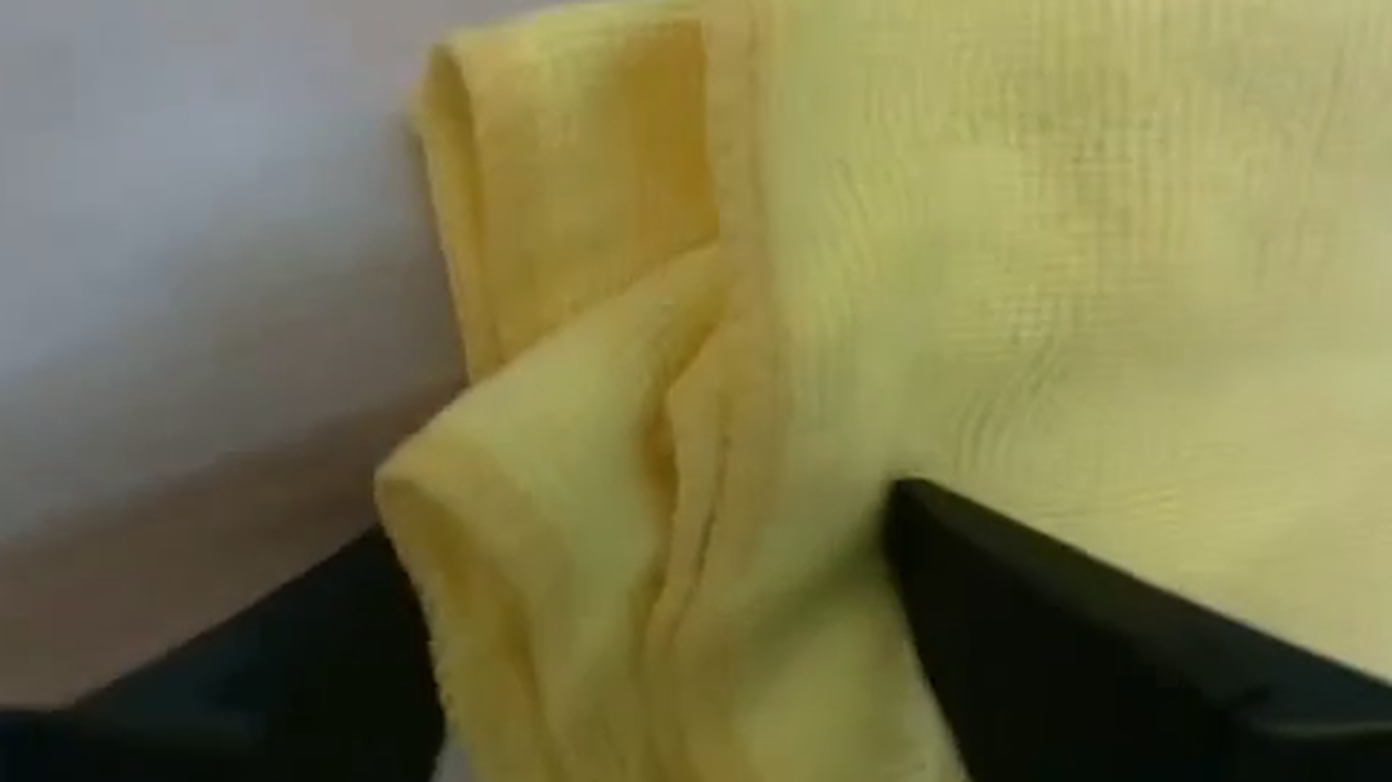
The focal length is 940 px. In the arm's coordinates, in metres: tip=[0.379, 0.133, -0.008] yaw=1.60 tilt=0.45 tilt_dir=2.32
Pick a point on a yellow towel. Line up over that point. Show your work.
Yellow towel: at (993, 205)
Where the gripper would land: (675, 526)
Offset right in the picture ≈ 0.040 m
Offset up in the picture ≈ 0.038 m
Picture right, in the arm's axes = (cos(yaw), sin(yaw)) = (cos(1.60), sin(1.60)) = (-0.029, 1.000)
Picture up, in the arm's axes = (-sin(yaw), cos(yaw)) = (-1.000, -0.029)
Move = offset right × picture right + offset up × picture up = 0.040 × (-0.029, 1.000) + 0.038 × (-1.000, -0.029) = (-0.039, 0.039) m
Target = tip + move = (0.379, 0.133) + (-0.039, 0.039) = (0.340, 0.172) m
Distance to move = √((-0.039)² + 0.039²) = 0.055 m
Lined up before moving (within 0.02 m)? 0.055 ≥ 0.02, so no
